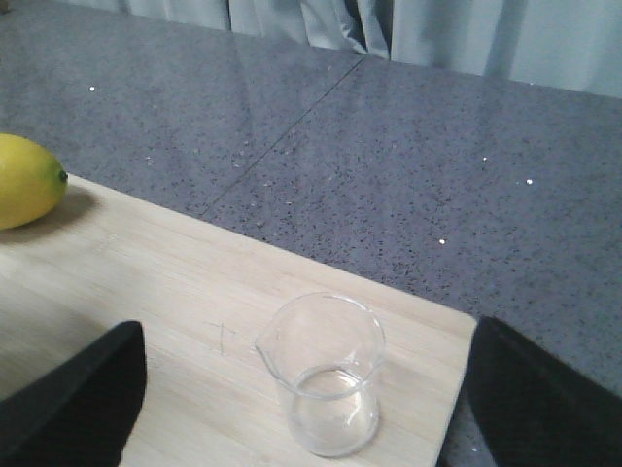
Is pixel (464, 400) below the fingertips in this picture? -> yes
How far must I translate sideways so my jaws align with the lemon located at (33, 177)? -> 18 cm left
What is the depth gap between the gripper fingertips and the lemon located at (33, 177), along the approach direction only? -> 21 cm
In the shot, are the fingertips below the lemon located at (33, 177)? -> yes
